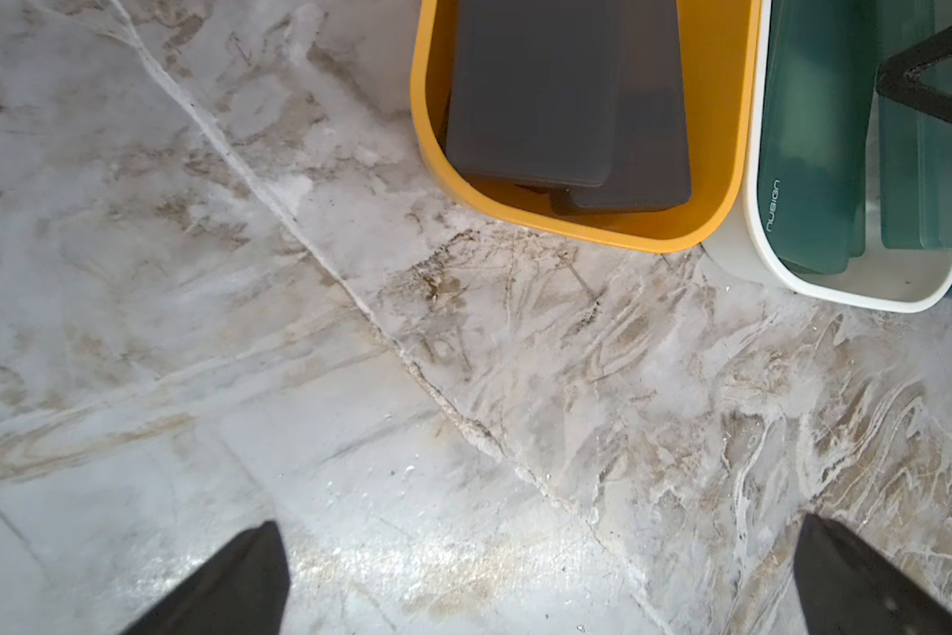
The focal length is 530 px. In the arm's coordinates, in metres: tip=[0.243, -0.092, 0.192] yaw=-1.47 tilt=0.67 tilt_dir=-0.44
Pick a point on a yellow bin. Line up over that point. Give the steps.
Yellow bin: at (736, 4)
Where the gripper would land: (404, 392)
Error right in the image: about 0.159 m
Error up in the image: about 0.187 m
Image right, in the arm's axes = (cos(yaw), sin(yaw)) = (cos(-1.47), sin(-1.47)) = (0.101, -0.995)
Image up, in the arm's axes = (-sin(yaw), cos(yaw)) = (0.995, 0.101)
Move = error right * image right + error up * image up = 0.159 * (0.101, -0.995) + 0.187 * (0.995, 0.101) = (0.202, -0.139) m
Goal = tip + move = (0.243, -0.092) + (0.202, -0.139) = (0.445, -0.231) m
Length of the move = sqrt(0.202^2 + (-0.139)^2) = 0.245 m
Lined up already (within 0.02 m)? 0.245 >= 0.02, so no
